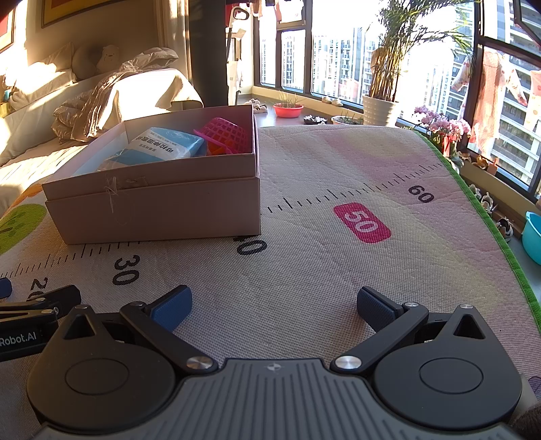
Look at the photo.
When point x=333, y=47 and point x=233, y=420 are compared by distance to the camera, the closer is point x=233, y=420.
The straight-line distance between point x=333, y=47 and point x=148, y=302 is 3.034 metres.
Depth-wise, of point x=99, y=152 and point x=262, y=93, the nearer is point x=99, y=152.
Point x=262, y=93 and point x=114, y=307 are 3.773 metres apart.
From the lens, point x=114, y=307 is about 0.142 metres away.
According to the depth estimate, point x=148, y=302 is 0.147 metres from the camera.
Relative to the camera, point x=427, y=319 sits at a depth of 0.076 metres.
